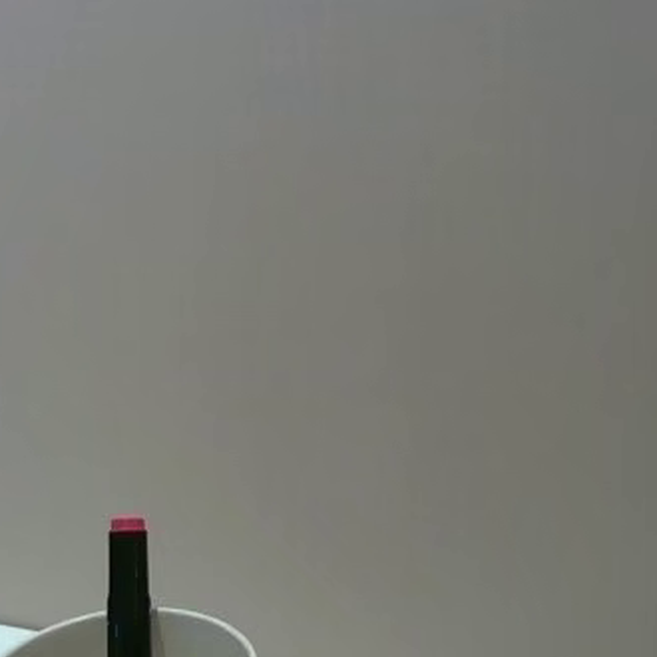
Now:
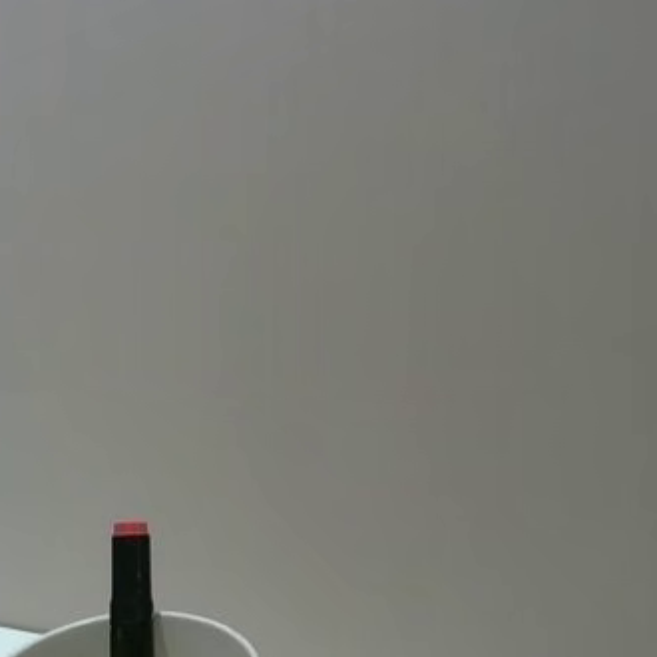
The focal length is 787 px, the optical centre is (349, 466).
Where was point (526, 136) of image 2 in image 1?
[524, 128]
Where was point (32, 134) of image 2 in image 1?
[26, 127]
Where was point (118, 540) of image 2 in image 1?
[115, 536]
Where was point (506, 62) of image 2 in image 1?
[504, 53]
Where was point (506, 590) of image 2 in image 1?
[505, 585]
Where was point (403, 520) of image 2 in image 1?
[401, 516]
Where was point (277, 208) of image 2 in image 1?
[274, 201]
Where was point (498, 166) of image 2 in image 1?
[496, 158]
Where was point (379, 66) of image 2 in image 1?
[376, 57]
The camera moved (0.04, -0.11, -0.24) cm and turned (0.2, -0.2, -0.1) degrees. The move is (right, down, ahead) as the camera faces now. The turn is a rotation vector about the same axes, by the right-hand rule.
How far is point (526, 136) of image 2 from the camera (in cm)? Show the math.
Same point in image 1: (524, 128)
Lens distortion: small
With the camera's turn undone = (524, 128) rotated by (-0.2, 0.2, 0.1) degrees = (527, 131)
Shift in y = 131 - 136 = -5 px, too small to triangulate
Estimated depth ≈ 31.3 cm
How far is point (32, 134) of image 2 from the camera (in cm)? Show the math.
Same point in image 1: (26, 127)
Lens distortion: small
With the camera's turn undone = (26, 127) rotated by (-0.2, 0.2, 0.1) degrees = (30, 130)
Shift in y = 130 - 134 = -4 px, too small to triangulate
Estimated depth ≈ 37.8 cm
